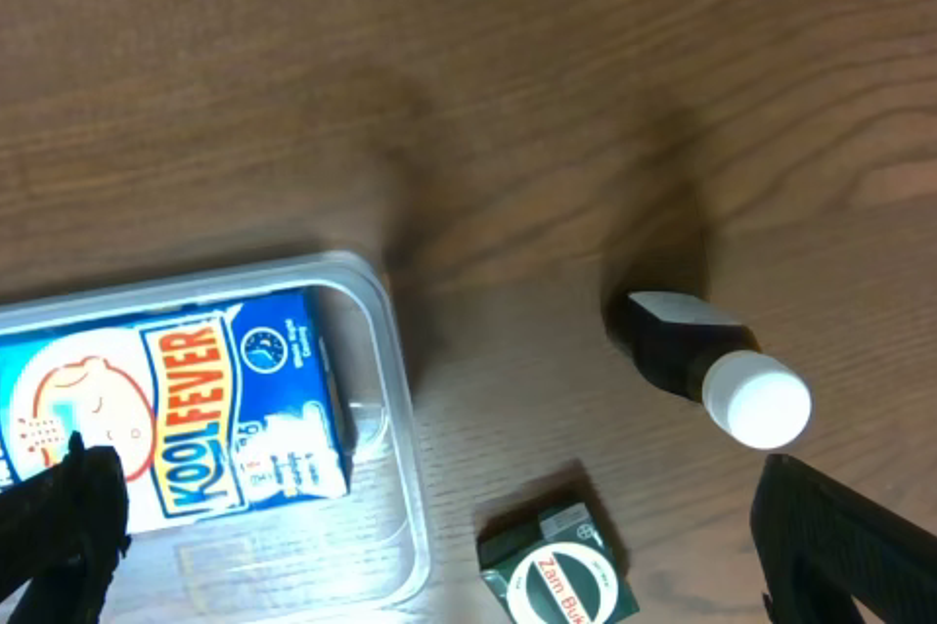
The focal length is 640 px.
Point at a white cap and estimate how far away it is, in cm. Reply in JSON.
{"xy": [754, 396], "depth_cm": 21.7}
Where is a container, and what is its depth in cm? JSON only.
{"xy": [308, 562], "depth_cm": 34.8}
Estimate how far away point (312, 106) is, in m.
0.30
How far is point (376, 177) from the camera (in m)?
0.31
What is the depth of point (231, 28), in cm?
29.5
